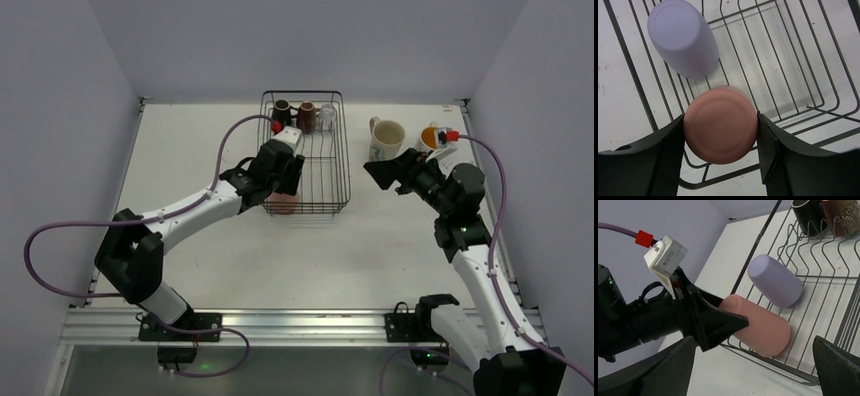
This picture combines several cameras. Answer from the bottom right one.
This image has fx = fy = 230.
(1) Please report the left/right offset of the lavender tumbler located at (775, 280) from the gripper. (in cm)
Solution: right 3.9 cm
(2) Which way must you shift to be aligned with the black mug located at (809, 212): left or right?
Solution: right
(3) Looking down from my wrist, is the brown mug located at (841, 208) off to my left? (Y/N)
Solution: N
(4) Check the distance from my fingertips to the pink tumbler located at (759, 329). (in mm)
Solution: 246 mm
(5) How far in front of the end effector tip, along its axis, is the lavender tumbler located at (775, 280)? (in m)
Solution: 0.233 m
